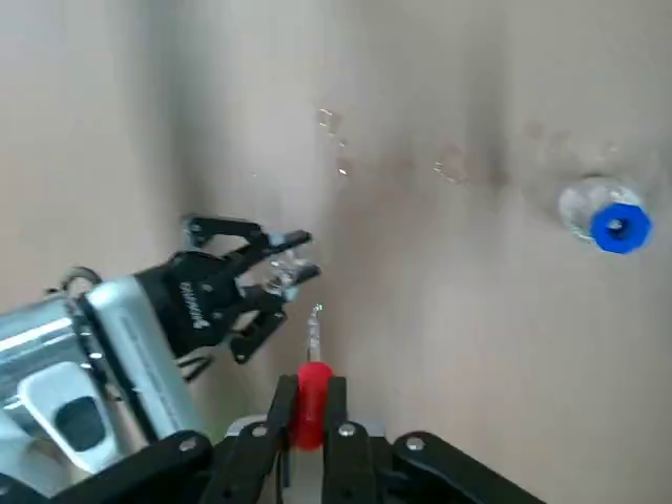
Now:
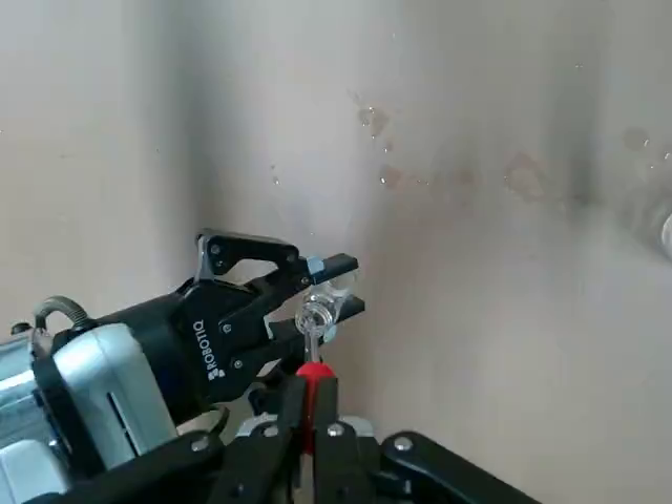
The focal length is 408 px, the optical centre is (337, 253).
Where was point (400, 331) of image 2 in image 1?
[360, 297]
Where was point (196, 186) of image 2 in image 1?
[183, 180]
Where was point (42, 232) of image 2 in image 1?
[46, 226]
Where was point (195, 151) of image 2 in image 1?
[181, 149]
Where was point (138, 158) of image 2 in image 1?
[130, 156]
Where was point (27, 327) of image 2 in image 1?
[56, 290]
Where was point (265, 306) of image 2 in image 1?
[235, 270]
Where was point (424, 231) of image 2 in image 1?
[375, 211]
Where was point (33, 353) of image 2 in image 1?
[65, 305]
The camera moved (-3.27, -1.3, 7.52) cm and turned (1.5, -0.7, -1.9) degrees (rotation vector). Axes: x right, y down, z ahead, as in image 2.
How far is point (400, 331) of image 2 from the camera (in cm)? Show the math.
Match in image 1: (360, 297)
Lens distortion: small
With the camera's turn undone = (360, 297) rotated by (-1.5, 0.7, 1.9) degrees = (363, 309)
Disparity in x = 363 - 400 = -37 px
Pixels from centre = 363 - 337 = 26 px
Depth = (focal length * move right - pixels from centre * move ahead) / disparity = (408 * (-3.27) - 26 * 7.52) / (-37) = (-1334.16 - 195.52) / (-37) = -1529.68 / (-37) = 41.3 cm
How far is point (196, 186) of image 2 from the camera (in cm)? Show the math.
Match in image 1: (183, 180)
Lens distortion: small
With the camera's turn undone = (183, 180) rotated by (-1.5, 0.7, 1.9) degrees = (192, 186)
Disparity in x = 192 - 196 = -4 px, too small to triangulate
Depth by eye ≈ 49.1 cm
